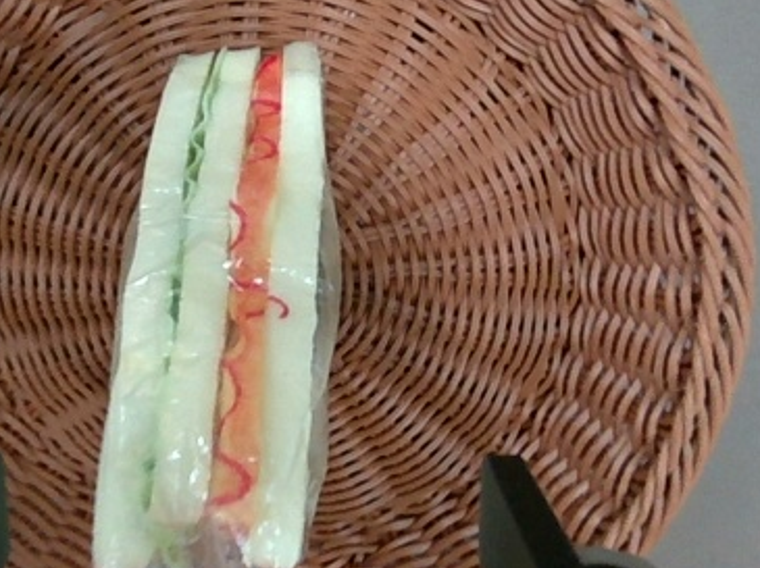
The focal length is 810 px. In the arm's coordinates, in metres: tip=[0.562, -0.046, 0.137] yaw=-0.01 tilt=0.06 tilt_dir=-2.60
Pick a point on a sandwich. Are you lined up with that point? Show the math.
Sandwich: pixel (230, 304)
Where the gripper would land: (262, 412)
Error right in the image: about -0.009 m
Error up in the image: about 0.020 m
Image right, in the arm's axes = (cos(yaw), sin(yaw)) = (cos(-0.01), sin(-0.01)) = (1.000, -0.010)
Image up, in the arm's axes = (-sin(yaw), cos(yaw)) = (0.010, 1.000)
Move = error right * image right + error up * image up = -0.009 * (1.000, -0.010) + 0.020 * (0.010, 1.000) = (-0.009, 0.020) m
Goal = tip + move = (0.562, -0.046) + (-0.009, 0.020) = (0.553, -0.026) m
Distance to move = sqrt((-0.009)^2 + 0.020^2) = 0.022 m
Lined up (within 0.02 m)? 0.022 >= 0.02, so no
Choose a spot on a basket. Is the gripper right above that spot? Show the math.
Basket: pixel (534, 117)
Where the gripper would land: (262, 412)
Error right in the image: about 0.083 m
Error up in the image: about 0.059 m
Image right, in the arm's axes = (cos(yaw), sin(yaw)) = (cos(-0.01), sin(-0.01)) = (1.000, -0.010)
Image up, in the arm's axes = (-sin(yaw), cos(yaw)) = (0.010, 1.000)
Move = error right * image right + error up * image up = 0.083 * (1.000, -0.010) + 0.059 * (0.010, 1.000) = (0.084, 0.058) m
Goal = tip + move = (0.562, -0.046) + (0.084, 0.058) = (0.646, 0.012) m
Distance to move = sqrt(0.084^2 + 0.058^2) = 0.102 m
Lined up (within 0.02 m)? 0.102 >= 0.02, so no
